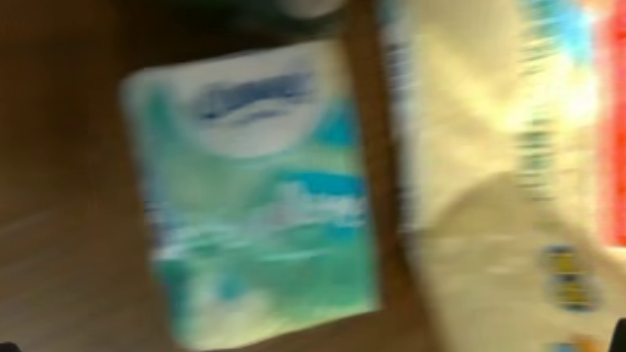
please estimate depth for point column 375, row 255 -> 18.5cm
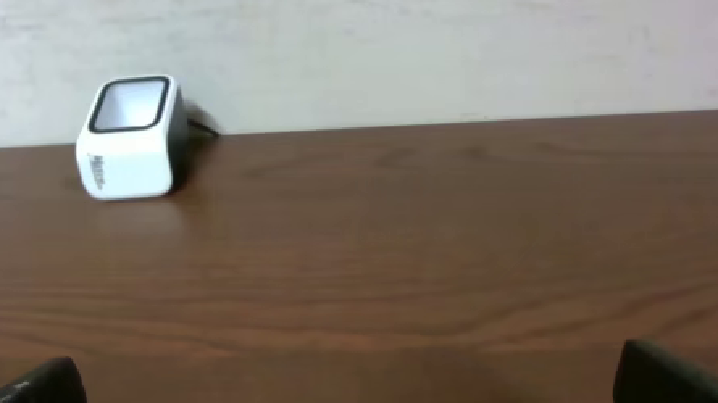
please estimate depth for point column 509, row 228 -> 42.2cm
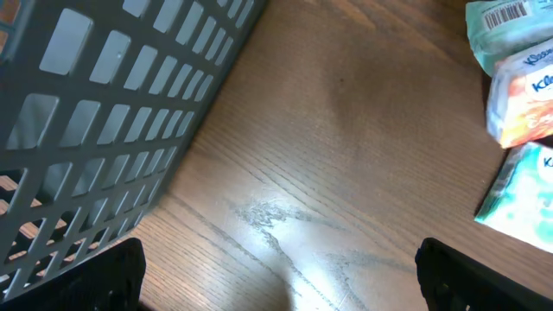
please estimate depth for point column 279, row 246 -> 29.0cm
